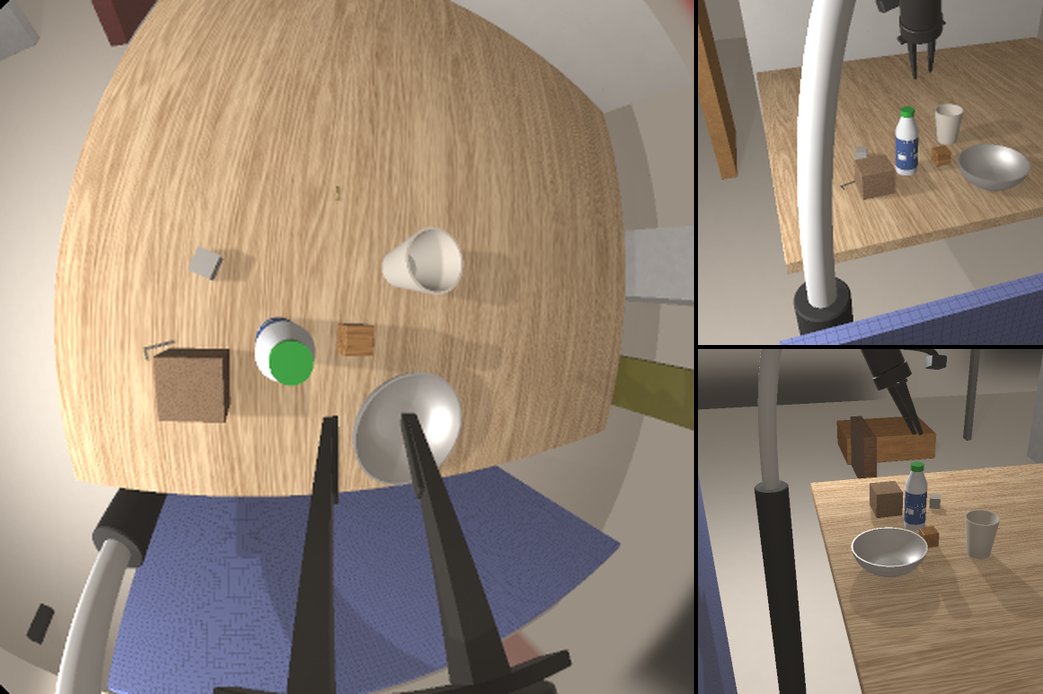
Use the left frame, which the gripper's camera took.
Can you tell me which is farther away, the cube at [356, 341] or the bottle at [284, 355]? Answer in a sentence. That would be the cube.
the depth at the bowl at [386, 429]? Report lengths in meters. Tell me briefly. Roughly 0.397 m from the viewpoint.
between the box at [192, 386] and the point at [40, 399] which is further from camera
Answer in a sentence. It's the point at [40, 399].
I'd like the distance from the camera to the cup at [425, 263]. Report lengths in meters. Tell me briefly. Looks like 0.358 m.
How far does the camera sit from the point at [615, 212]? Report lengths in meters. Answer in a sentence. The point at [615, 212] sits about 0.532 m away.
